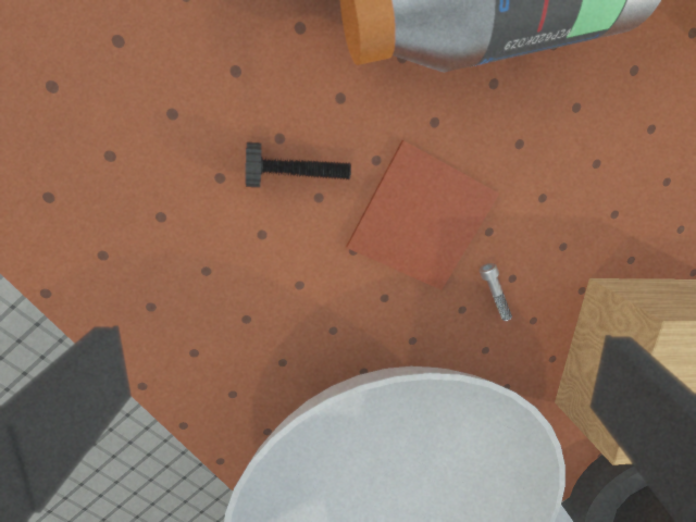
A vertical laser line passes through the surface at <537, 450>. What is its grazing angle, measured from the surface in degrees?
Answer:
about 26°
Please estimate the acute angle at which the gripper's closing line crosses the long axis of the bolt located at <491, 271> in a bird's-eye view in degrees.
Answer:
about 64°
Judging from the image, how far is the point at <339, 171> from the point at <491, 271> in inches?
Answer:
about 3.8 inches
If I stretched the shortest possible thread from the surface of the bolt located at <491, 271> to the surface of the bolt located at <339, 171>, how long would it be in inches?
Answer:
about 3.5 inches
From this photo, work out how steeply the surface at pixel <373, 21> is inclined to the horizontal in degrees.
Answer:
about 10°
